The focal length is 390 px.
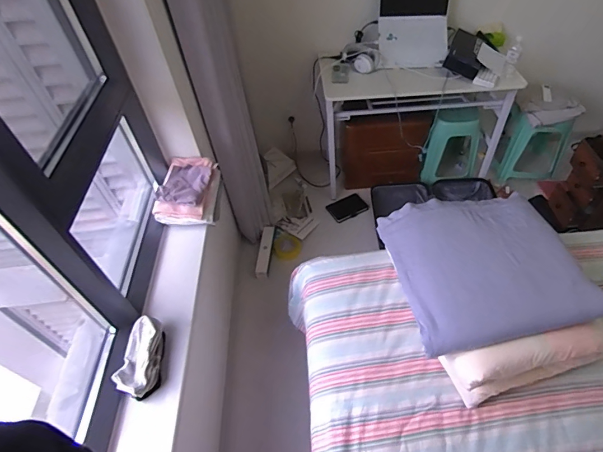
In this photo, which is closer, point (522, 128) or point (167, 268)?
point (167, 268)

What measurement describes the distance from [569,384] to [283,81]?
203.3 centimetres

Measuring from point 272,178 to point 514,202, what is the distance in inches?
58.02

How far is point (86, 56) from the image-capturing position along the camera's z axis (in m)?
1.182

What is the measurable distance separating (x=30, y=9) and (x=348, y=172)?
154.8 centimetres

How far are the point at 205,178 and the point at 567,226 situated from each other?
1.808 metres

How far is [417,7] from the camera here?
1860 millimetres

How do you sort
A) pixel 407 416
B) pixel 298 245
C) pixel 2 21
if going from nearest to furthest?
1. pixel 407 416
2. pixel 2 21
3. pixel 298 245

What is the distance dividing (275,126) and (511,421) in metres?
1.998

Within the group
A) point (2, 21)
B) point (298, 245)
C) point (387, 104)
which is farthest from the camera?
point (298, 245)

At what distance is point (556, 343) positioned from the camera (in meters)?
0.951

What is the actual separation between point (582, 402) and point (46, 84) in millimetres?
1914

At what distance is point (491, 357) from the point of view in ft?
3.061

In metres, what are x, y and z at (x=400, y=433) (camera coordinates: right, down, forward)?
(0.273, 0.571, 1.036)

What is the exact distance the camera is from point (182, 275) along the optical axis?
1351 millimetres

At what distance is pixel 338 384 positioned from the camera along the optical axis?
45.17 inches

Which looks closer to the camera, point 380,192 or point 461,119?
point 461,119

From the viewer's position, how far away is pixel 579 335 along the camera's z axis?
965mm

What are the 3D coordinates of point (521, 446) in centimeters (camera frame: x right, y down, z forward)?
(59.1, 59.3, 97.7)

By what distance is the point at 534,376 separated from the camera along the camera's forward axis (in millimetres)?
1032

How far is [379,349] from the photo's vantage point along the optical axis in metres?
1.204

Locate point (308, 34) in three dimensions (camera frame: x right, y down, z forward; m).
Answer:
(0.046, -1.036, 2.093)

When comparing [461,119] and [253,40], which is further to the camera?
[253,40]
